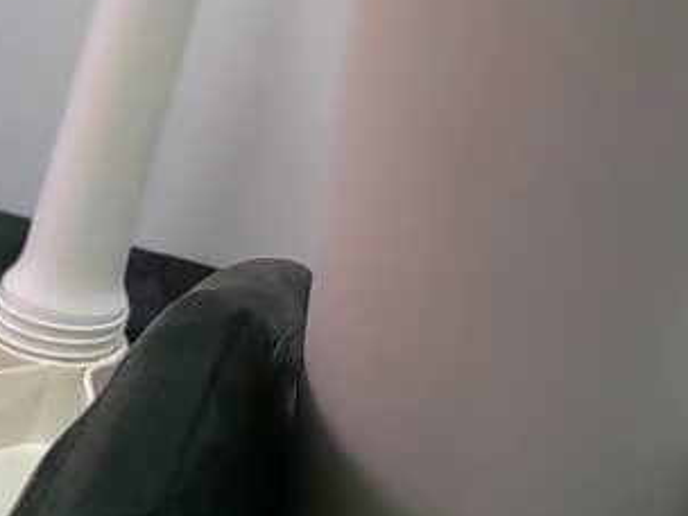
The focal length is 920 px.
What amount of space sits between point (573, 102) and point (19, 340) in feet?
1.129

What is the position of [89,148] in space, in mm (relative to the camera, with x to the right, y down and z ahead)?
(-101, -44, 369)

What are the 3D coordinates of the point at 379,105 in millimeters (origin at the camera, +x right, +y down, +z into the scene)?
(2, -11, 62)

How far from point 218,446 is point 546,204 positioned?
0.029 metres

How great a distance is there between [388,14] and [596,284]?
0.075 ft

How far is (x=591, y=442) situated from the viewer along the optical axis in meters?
0.064

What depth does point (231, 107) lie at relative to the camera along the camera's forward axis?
538 mm

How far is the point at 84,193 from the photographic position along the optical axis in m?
0.373

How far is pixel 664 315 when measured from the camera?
6.0 centimetres

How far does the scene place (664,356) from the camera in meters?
0.062

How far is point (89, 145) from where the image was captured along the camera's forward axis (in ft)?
1.211

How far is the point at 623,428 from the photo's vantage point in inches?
2.50

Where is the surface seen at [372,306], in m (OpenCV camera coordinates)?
(0.002, 0.003, 0.065)

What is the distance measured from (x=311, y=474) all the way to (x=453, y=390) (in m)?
0.017

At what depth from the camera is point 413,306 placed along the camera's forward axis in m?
0.063

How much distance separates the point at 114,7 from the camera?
1.170ft

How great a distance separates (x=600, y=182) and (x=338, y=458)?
1.17 inches
